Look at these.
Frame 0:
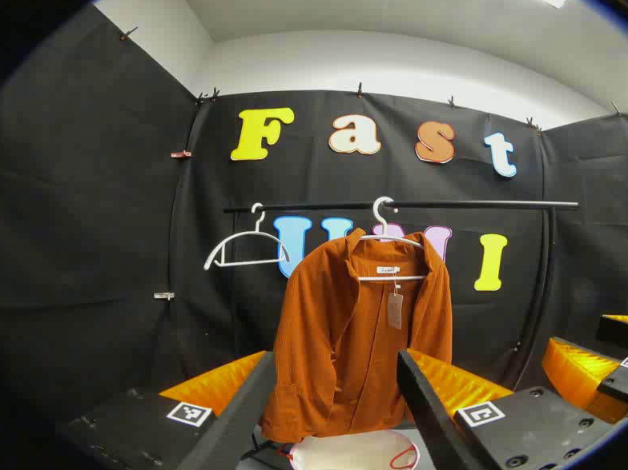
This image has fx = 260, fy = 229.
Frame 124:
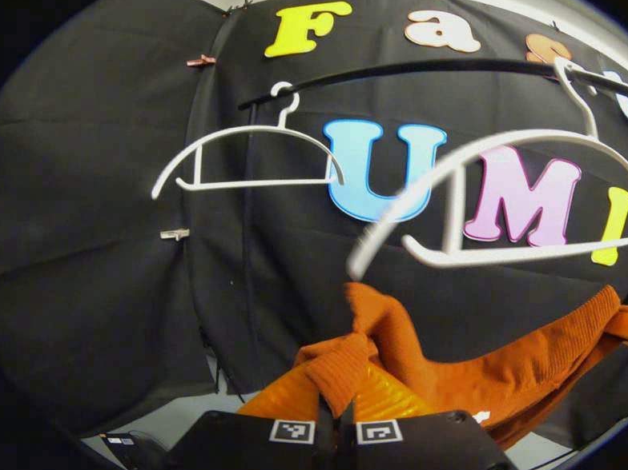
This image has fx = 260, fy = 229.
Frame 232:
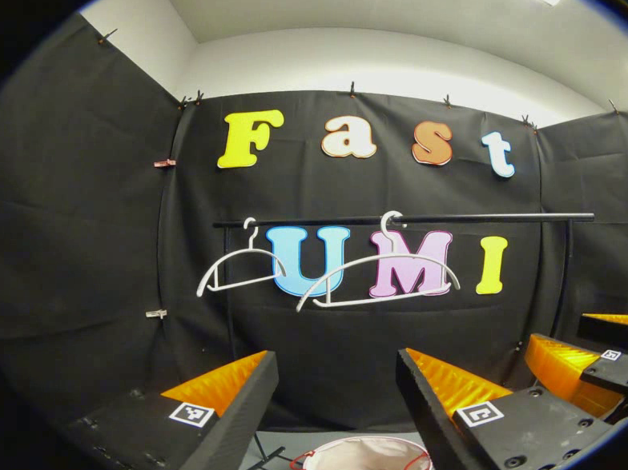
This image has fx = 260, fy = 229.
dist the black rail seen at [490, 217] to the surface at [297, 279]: 76.5 cm
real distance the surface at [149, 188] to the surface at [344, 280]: 94.2 cm
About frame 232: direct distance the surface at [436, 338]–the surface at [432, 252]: 45.3 cm
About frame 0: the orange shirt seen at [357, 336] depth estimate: 56.6 cm
